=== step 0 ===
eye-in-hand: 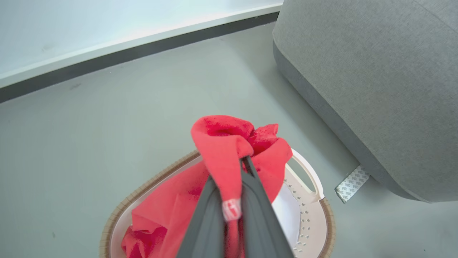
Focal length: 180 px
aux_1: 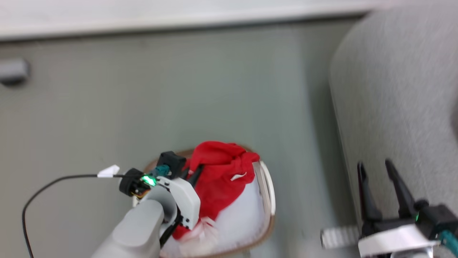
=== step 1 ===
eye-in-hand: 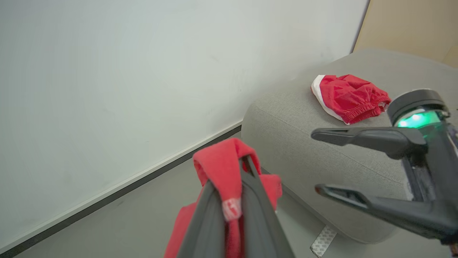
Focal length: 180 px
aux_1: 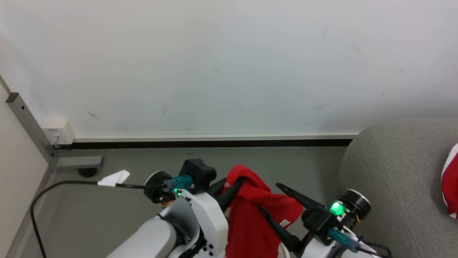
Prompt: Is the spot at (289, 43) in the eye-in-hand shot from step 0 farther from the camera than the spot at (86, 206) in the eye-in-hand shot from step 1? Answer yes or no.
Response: no

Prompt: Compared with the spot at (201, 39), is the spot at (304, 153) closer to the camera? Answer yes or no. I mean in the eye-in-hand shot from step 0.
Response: yes

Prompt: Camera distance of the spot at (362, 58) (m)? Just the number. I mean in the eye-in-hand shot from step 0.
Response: 0.313

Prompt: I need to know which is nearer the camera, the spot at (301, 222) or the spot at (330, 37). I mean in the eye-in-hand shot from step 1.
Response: spot at (301, 222)

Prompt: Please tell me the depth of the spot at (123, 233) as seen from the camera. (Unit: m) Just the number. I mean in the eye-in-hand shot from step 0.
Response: 0.235

